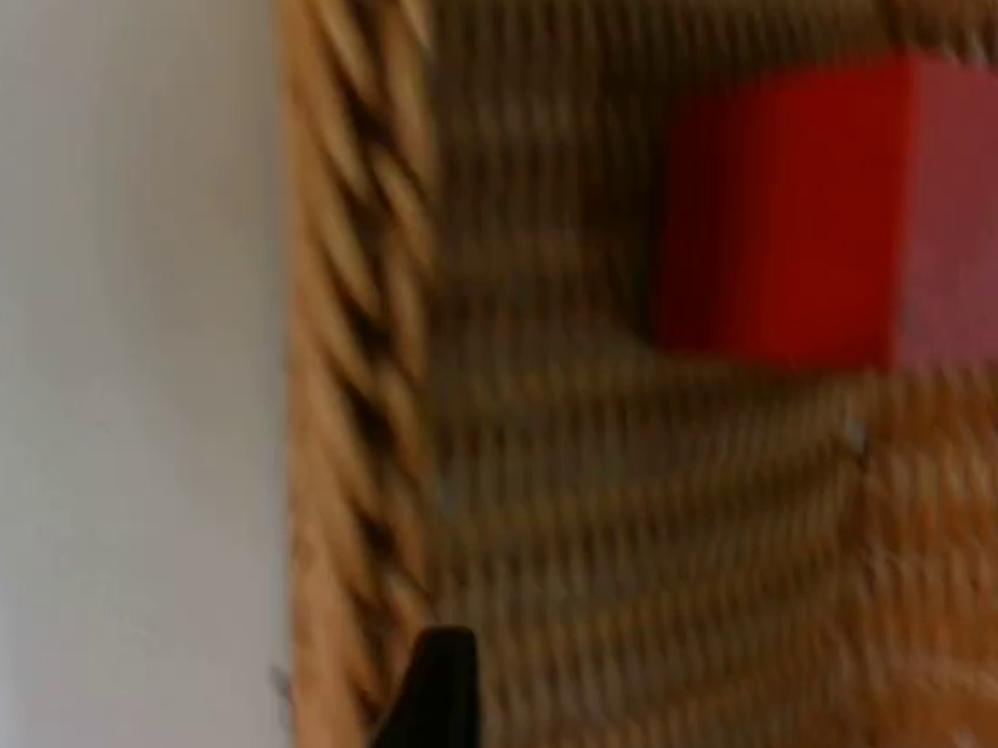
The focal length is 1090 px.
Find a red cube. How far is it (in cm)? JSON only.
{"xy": [830, 238], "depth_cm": 16.7}
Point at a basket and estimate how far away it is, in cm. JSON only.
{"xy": [720, 576], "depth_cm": 23.9}
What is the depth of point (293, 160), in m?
0.176
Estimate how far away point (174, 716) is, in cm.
18.5
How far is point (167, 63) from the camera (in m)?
0.171
